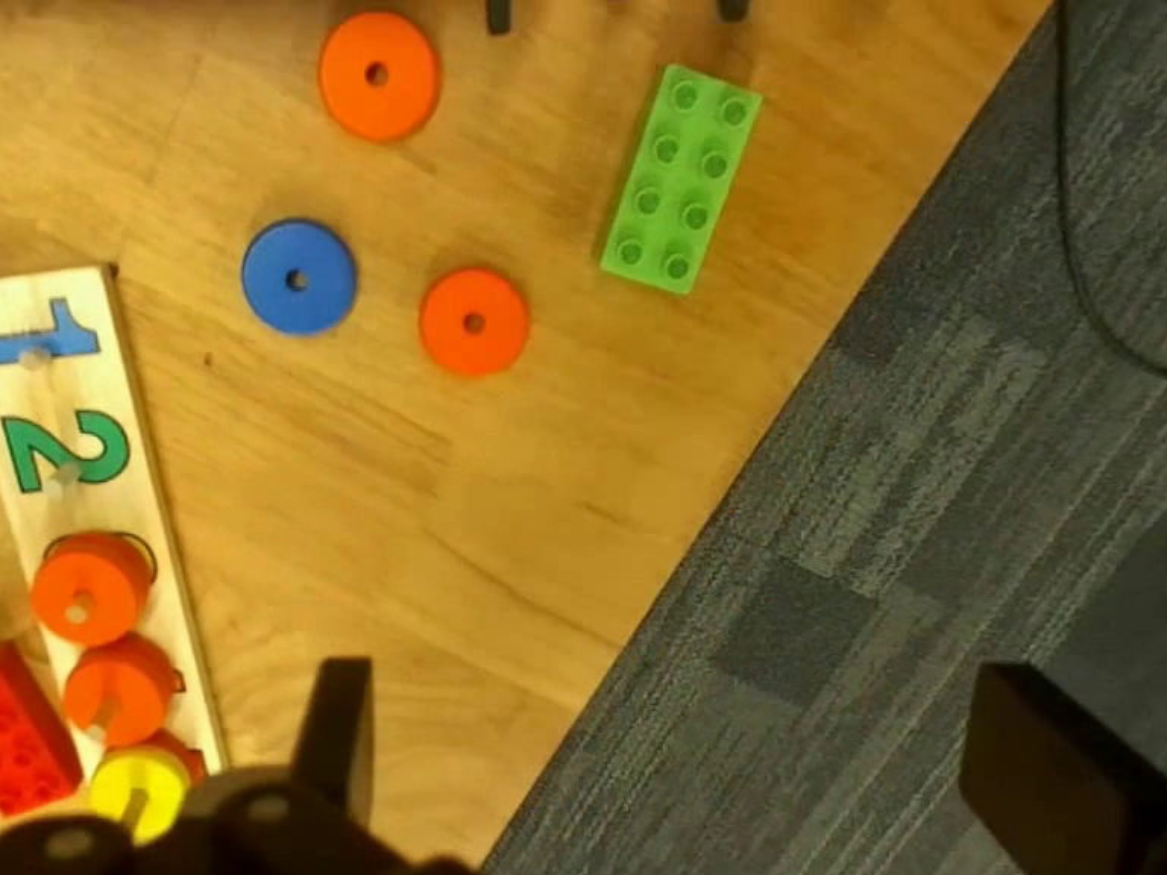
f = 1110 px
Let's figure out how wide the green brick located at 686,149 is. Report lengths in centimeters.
3.2 cm.
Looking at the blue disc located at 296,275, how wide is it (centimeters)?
3.7 cm.
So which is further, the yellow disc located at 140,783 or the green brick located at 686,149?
The yellow disc.
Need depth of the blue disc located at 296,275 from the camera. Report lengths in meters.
0.373 m.
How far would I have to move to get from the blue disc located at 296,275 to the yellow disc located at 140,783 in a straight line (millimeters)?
195 mm.
